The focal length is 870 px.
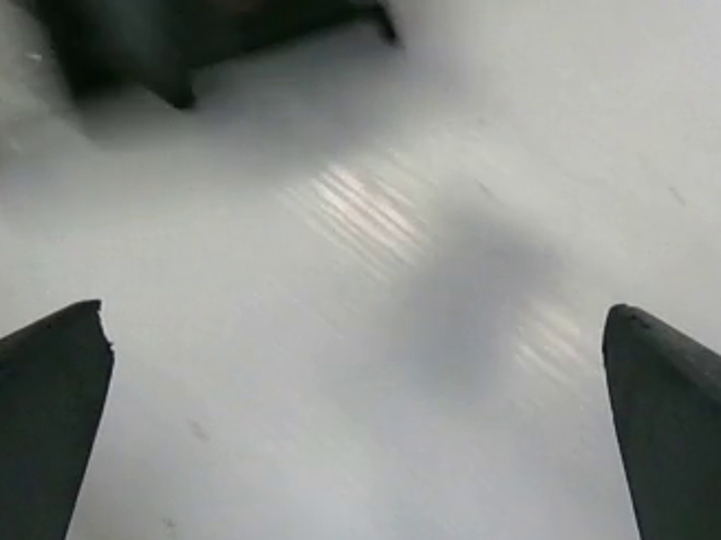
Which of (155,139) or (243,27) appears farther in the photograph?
(155,139)

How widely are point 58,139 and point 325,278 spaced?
6.11 inches

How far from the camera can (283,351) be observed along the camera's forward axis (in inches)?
14.77

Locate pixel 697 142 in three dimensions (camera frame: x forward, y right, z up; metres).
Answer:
(0.346, 0.138, 0.052)

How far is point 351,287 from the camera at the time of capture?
0.37 m

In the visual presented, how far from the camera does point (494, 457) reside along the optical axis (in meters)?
0.34

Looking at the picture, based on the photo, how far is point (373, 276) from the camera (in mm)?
371

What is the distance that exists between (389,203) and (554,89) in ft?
0.28

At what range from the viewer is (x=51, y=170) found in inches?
16.57

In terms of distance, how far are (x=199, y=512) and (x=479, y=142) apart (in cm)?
19.7

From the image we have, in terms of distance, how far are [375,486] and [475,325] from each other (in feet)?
0.25

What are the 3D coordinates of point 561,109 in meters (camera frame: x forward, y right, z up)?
(0.362, 0.085, 0.069)

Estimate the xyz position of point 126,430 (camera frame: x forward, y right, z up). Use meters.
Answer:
(0.387, -0.102, -0.070)

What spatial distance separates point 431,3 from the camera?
38.6 centimetres

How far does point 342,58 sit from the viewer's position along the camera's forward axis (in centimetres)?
39.2

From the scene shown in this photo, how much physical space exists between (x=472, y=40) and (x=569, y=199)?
8.4cm

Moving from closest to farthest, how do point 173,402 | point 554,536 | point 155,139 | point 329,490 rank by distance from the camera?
point 554,536
point 329,490
point 173,402
point 155,139

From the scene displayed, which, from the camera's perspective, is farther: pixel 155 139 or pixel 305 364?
pixel 155 139

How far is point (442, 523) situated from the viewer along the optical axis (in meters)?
0.35

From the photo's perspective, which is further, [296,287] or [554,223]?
[296,287]

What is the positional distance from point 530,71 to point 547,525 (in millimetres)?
187

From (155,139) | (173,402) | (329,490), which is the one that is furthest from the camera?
(155,139)

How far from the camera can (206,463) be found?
376 millimetres
